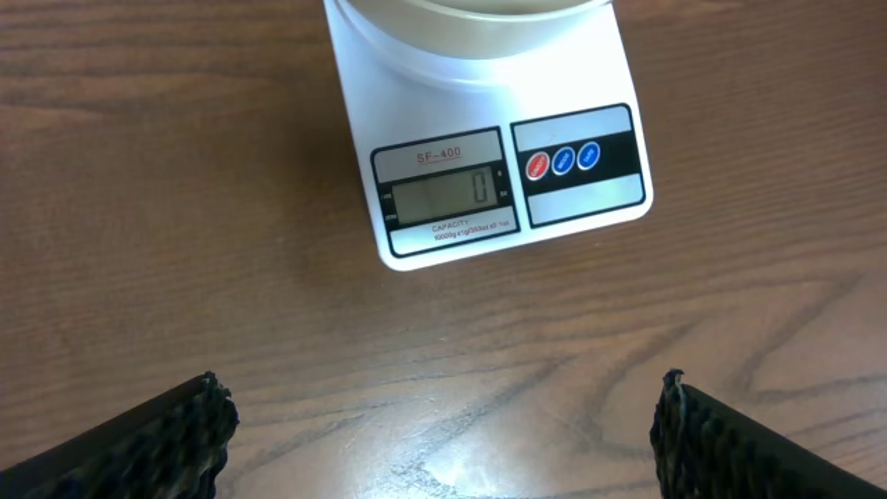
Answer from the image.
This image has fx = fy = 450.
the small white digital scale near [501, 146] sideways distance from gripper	2.8cm right
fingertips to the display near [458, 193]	14.6cm
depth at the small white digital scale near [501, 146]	23.0cm
